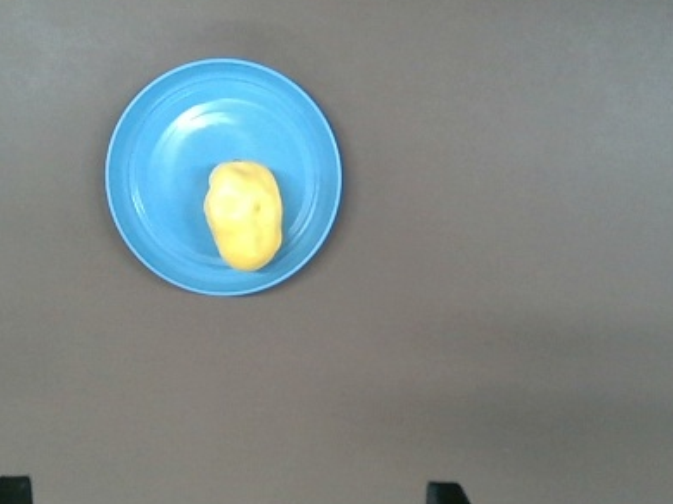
the potato longest visible dimension:
8.9 centimetres
the potato aperture needed:
6.2 centimetres
the plate - width:
20.2 centimetres
distance the plate at [163, 164] to the potato at [242, 214]:
9.7 centimetres
